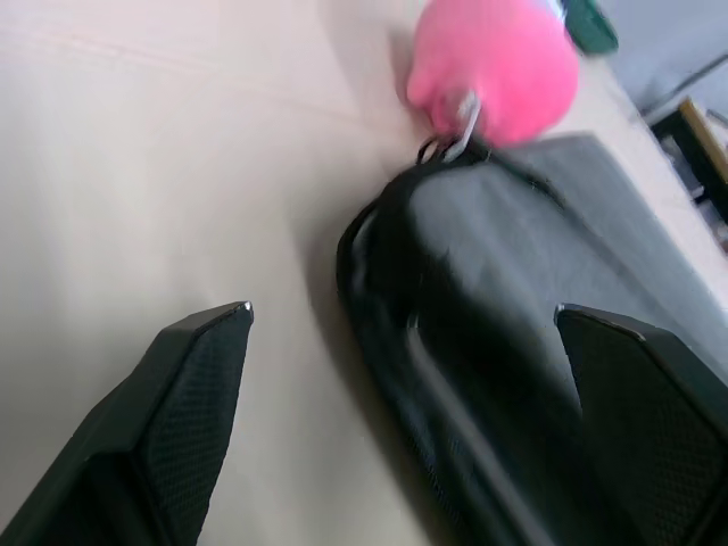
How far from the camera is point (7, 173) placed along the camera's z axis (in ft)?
0.348

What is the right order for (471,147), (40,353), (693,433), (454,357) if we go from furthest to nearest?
(471,147)
(454,357)
(40,353)
(693,433)

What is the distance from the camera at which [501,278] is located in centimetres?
13.6

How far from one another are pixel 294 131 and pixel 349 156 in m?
0.026

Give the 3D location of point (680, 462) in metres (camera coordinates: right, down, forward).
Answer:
(0.044, 0.027, 0.063)

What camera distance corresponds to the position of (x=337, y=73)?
0.212 meters

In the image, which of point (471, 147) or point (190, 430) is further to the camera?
point (471, 147)

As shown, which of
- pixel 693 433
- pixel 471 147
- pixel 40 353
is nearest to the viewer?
pixel 693 433

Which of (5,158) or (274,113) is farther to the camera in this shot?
(274,113)

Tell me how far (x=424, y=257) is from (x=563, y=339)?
0.045 metres

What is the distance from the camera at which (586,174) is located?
0.707 ft

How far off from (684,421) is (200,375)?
7.2 centimetres

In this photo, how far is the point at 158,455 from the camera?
0.059 metres

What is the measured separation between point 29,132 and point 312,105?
0.105m

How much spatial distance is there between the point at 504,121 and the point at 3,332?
215mm

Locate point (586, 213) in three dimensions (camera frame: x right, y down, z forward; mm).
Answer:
(97, -25, 198)

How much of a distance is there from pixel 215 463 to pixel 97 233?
0.224 ft

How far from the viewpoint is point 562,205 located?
0.191 m

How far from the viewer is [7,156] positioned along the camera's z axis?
0.108 meters

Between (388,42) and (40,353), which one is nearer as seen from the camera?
(40,353)

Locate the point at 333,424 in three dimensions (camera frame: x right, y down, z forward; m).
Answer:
(-0.009, 0.041, 0.119)

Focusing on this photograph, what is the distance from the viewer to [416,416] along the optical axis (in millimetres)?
124

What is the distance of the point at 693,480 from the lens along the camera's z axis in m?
0.061
